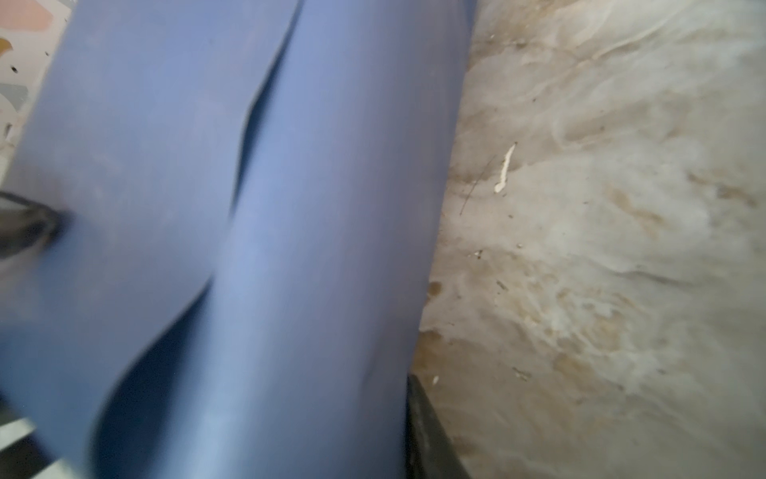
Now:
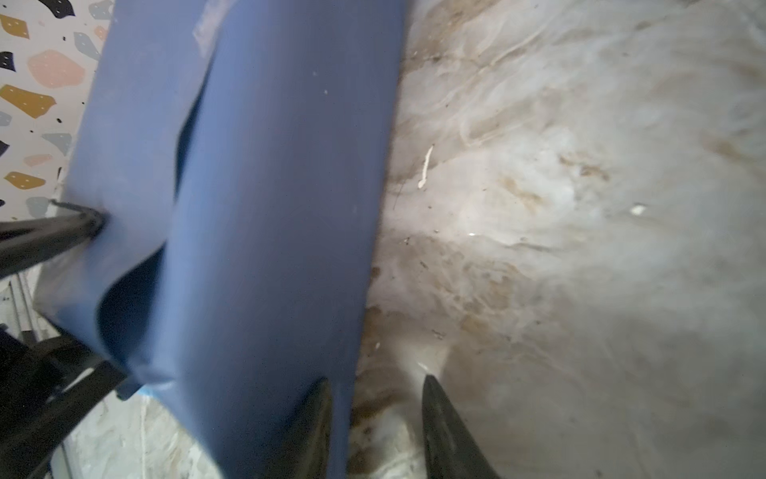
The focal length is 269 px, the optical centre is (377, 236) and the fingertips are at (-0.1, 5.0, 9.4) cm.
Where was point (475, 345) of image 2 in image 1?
[574, 392]
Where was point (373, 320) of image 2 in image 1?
[429, 347]
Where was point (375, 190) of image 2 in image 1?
[439, 192]
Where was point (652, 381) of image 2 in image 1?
out of view
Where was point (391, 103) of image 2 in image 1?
[460, 90]
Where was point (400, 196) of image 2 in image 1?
[470, 199]
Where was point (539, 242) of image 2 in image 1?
[662, 272]
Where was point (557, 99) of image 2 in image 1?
[684, 106]
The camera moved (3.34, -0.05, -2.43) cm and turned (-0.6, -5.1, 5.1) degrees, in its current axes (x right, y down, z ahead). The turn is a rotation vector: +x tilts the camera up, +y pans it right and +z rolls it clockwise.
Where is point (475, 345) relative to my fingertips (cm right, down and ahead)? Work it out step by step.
Same point in image 1: (574, 392)
Lens distortion: small
Without the rotation = (574, 392) rotated by (0.6, 5.1, -5.1) degrees = (626, 380)
Shift in x = 626 - 475 = 151 px
Pixels from centre = 626 - 377 = 249 px
Depth = (focal length × move right - pixels from centre × move ahead) / shift = (269 × 3.34 - 249 × (-2.43)) / 151 = (898.46 - (-605.07)) / 151 = 1503.53 / 151 = 10.0 cm
Right of the camera ≈ 3.6 cm
Down from the camera ≈ 3.8 cm
From the fingertips = (right, down, depth) - fingertips = (3.6, 3.8, 10.0) - (-0.1, 5.0, 9.4) = (3.7, -1.2, 0.6) cm
Between the fingers? maybe
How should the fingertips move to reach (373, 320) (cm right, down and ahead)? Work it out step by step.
Same point in image 1: (429, 347)
Lens distortion: small
Without the rotation = (429, 347) rotated by (0.6, 5.1, -5.1) degrees = (464, 340)
Shift in x = 464 - 373 = 91 px
Pixels from centre = 464 - 377 = 87 px
Depth = (focal length × move right - pixels from centre × move ahead) / shift = (269 × 3.34 - 87 × (-2.43)) / 91 = (898.46 - (-211.41)) / 91 = 1109.87 / 91 = 12.2 cm
Right of the camera ≈ -0.2 cm
Down from the camera ≈ 3.5 cm
From the fingertips = (right, down, depth) - fingertips = (-0.2, 3.5, 12.2) - (-0.1, 5.0, 9.4) = (-0.1, -1.5, 2.8) cm
Between the fingers? no
